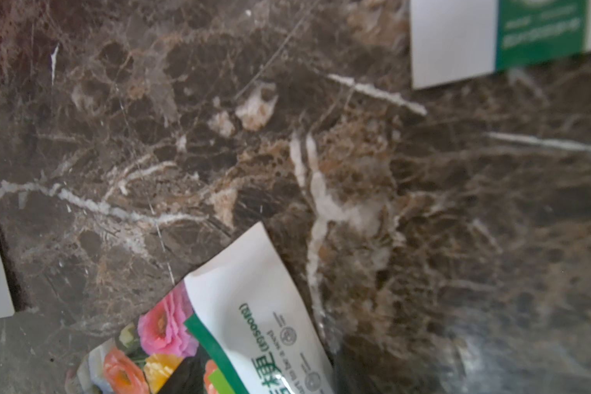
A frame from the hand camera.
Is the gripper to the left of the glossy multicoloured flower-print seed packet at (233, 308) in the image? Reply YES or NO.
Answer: NO.
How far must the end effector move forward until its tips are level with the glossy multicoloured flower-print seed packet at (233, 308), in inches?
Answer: The glossy multicoloured flower-print seed packet at (233, 308) is 0.5 inches ahead.
